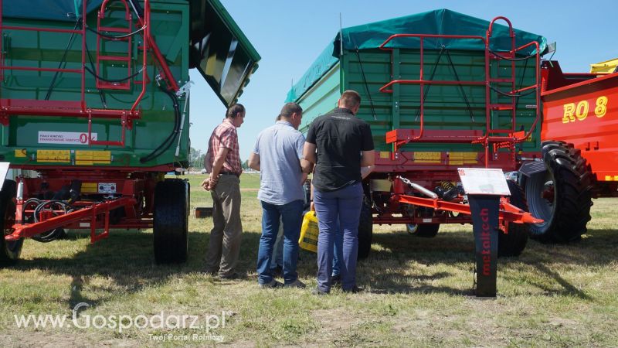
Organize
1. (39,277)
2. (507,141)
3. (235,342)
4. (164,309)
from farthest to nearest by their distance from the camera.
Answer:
(507,141) → (39,277) → (164,309) → (235,342)

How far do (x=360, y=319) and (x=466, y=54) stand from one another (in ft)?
13.2

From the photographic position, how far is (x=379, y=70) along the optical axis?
251 inches

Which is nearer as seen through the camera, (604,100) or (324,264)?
(324,264)

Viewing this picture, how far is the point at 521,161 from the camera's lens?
6371mm

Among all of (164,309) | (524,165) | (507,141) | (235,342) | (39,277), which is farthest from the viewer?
(524,165)

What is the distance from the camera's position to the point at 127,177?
5582mm

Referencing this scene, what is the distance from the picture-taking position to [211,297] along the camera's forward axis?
168 inches

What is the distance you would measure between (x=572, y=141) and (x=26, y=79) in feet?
22.1

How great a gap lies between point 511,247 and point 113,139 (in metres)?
4.49

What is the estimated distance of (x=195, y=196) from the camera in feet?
65.4

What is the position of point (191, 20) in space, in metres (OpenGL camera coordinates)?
(-1.33, 1.73, -5.99)

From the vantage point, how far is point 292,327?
3445 mm

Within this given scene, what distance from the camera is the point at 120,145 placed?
16.0 feet

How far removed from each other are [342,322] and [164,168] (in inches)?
108

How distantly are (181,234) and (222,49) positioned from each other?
2529 millimetres

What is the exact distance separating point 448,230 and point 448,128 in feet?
11.9

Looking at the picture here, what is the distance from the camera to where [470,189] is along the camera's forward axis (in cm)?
424

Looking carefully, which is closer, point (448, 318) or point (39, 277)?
point (448, 318)

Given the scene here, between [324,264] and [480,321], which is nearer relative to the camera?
[480,321]

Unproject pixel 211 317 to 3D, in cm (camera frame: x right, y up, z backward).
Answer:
(-68, -100, -370)

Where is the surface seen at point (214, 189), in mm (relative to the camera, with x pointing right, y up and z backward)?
(-904, -151, -5078)

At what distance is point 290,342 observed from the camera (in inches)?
127
